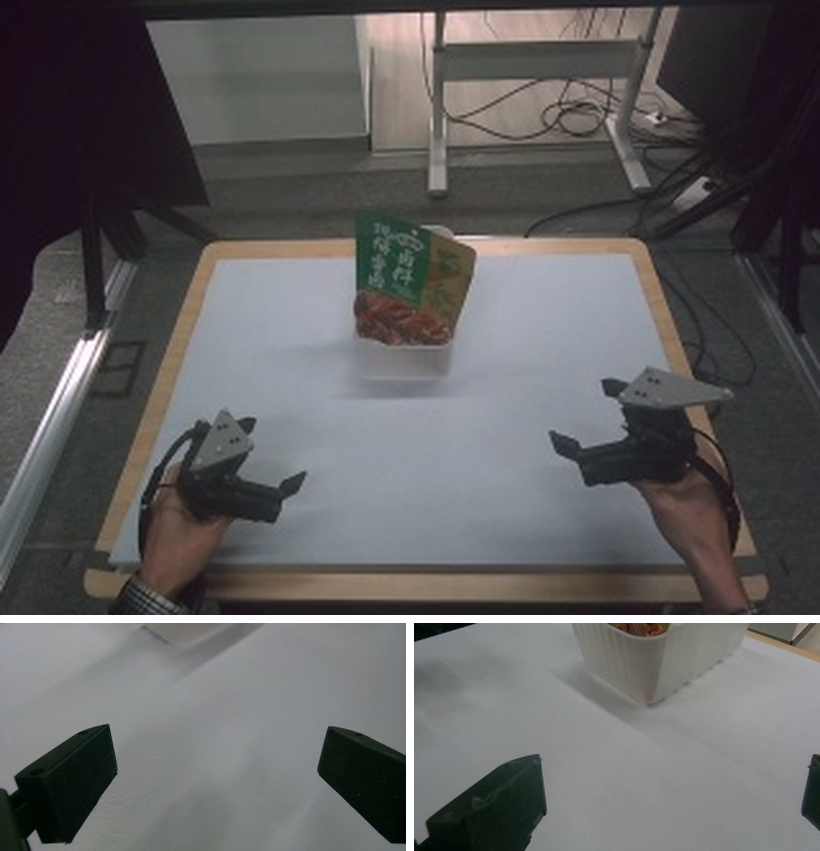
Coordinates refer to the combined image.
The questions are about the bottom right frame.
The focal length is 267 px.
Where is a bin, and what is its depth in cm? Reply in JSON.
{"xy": [660, 652], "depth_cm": 26.2}
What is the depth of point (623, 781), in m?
0.252
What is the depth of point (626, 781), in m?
0.252
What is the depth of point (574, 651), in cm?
40.9
